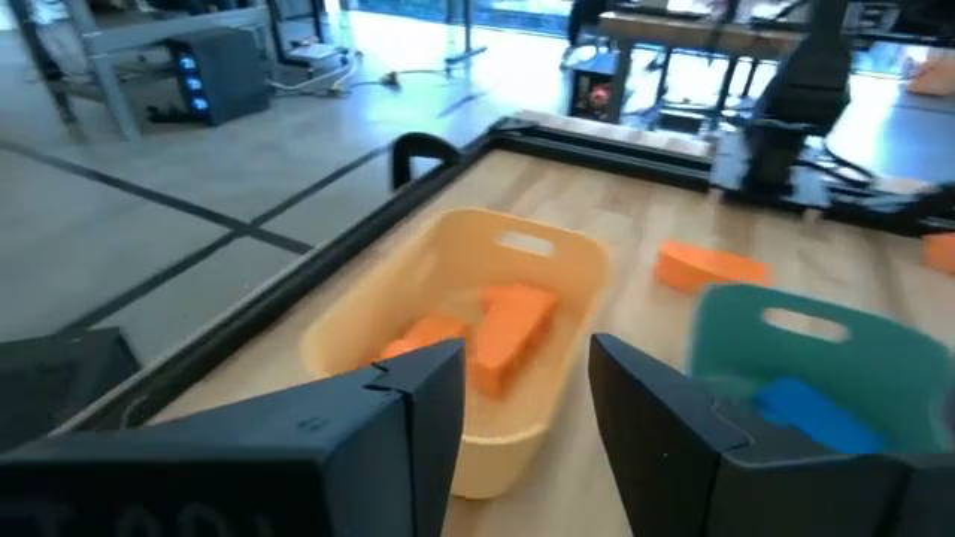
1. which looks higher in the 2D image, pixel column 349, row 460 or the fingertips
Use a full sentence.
The fingertips are higher in the 2D image.
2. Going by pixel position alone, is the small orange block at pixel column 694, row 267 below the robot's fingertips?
No.
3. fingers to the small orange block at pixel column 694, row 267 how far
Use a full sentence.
The distance separating the small orange block at pixel column 694, row 267 from the fingertips is 37.1 cm.
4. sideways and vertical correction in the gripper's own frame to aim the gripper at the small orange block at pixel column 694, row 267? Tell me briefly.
Move the gripper 17.9 cm right and 8.8 cm down.
